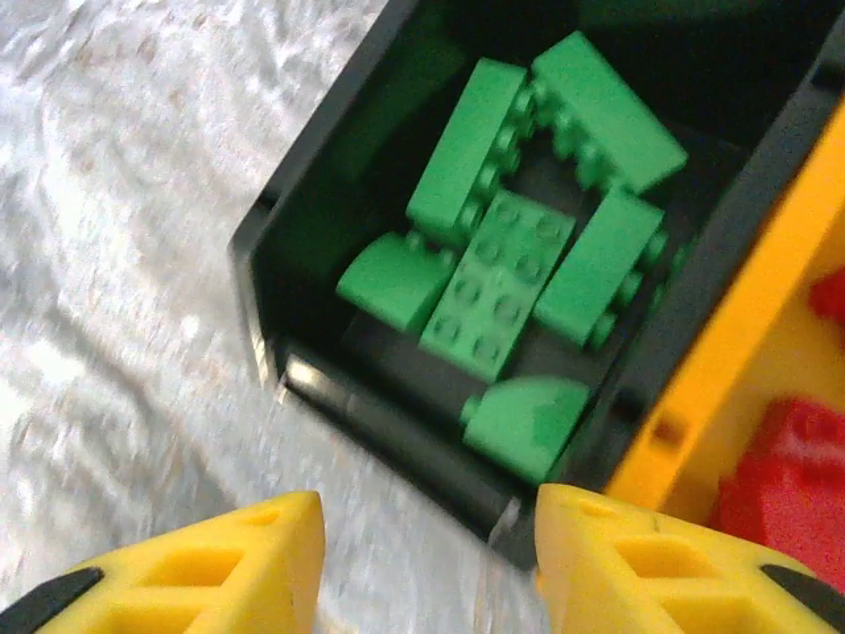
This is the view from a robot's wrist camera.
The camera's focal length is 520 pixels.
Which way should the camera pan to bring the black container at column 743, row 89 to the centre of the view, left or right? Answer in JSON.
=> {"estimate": "right"}
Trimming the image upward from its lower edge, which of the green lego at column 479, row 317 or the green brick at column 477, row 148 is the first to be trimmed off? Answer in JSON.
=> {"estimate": "the green lego"}
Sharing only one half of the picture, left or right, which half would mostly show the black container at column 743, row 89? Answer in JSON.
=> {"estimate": "right"}
